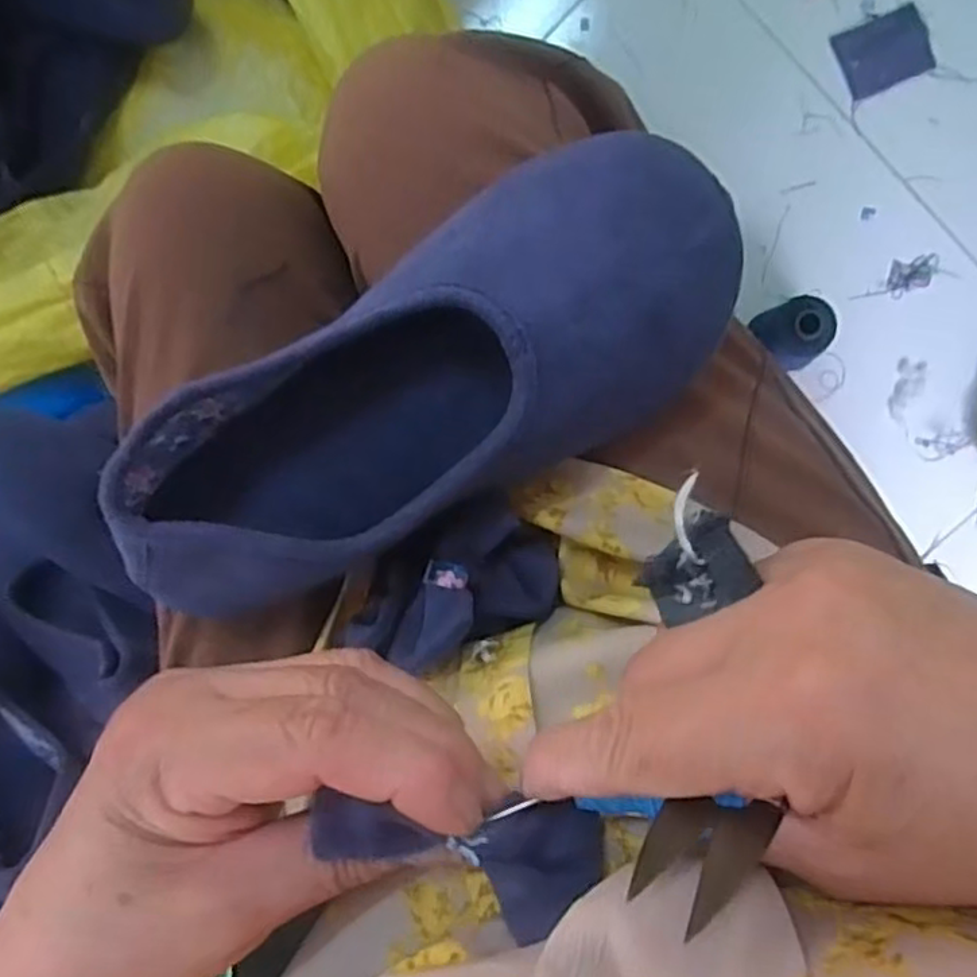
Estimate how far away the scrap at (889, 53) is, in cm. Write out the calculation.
Edges: (840, 68), (929, 31)
Real span parallel to the image plane ≈ 8.6 cm
Span in pixels = sqrt((929 - 840)^2 + (68 - 31)^2) = 96 px
Focal length ≈ 810 px
Depth = focal length * real span / span in pixels = 810 * 8.6 / 96 = 72.6 cm
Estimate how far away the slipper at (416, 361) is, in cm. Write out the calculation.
Edges: (137, 584), (728, 199)
Real span parallel to the image plane ≈ 25.0 cm
Span in pixels = sqrt((728 - 137)^2 + (584 - 199)^2) = 705 px
Depth = focal length * real span / span in pixels = 810 * 25.0 / 705 = 28.7 cm
